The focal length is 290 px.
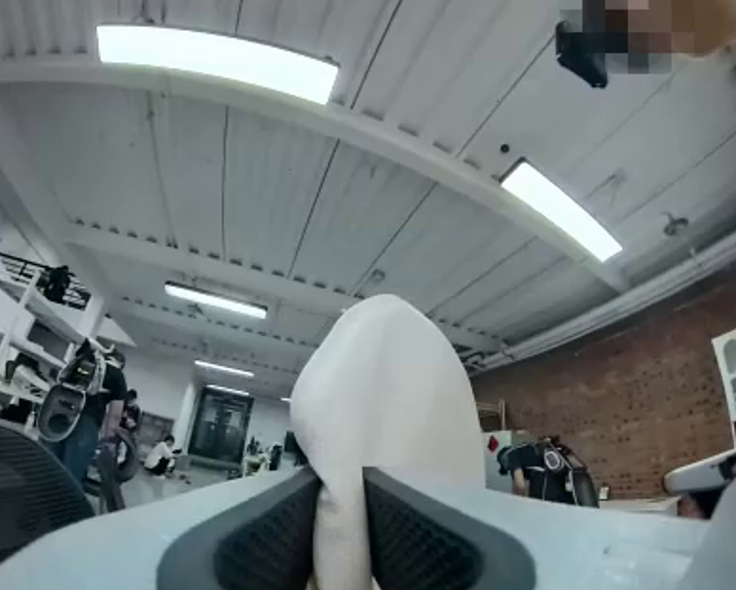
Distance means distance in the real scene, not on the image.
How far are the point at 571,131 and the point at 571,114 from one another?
0.120m

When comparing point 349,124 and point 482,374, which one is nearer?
point 349,124

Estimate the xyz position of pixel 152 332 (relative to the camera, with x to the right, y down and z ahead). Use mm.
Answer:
(-3635, 583, 4018)

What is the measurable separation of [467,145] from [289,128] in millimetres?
1128

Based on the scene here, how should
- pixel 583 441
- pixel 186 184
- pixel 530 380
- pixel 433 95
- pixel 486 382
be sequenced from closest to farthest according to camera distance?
1. pixel 433 95
2. pixel 186 184
3. pixel 583 441
4. pixel 530 380
5. pixel 486 382

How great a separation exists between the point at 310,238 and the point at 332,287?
0.827 m

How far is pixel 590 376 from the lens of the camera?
270.9cm

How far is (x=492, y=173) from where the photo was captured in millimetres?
1854

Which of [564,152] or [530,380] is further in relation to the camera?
[530,380]

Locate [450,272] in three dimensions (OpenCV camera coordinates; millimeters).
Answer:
(829, -235, 2845)

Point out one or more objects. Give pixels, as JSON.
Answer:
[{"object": "cushion", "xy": [378, 416]}]

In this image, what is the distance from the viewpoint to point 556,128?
1488 millimetres

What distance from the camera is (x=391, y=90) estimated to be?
145.3cm

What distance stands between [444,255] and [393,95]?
58.65 inches

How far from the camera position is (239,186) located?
6.752ft

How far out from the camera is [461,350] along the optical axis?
417.8 centimetres

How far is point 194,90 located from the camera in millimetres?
1206

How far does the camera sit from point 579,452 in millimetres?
2457
